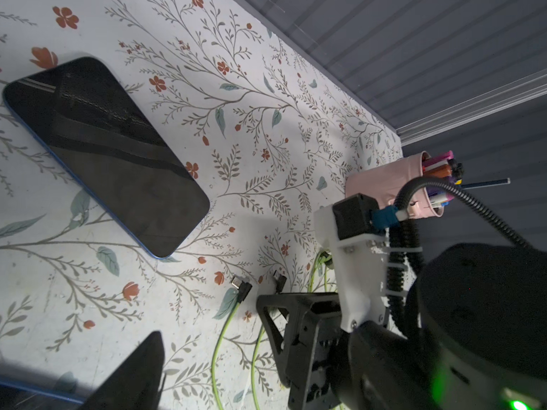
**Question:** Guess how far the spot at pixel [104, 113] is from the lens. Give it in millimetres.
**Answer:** 175 mm

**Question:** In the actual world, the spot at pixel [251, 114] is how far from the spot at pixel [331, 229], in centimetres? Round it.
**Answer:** 18 cm

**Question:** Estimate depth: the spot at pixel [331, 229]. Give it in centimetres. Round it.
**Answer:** 18 cm

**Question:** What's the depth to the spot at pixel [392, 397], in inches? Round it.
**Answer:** 3 in

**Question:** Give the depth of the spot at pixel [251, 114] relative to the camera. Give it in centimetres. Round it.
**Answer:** 30 cm

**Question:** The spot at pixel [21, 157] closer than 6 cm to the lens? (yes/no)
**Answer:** no

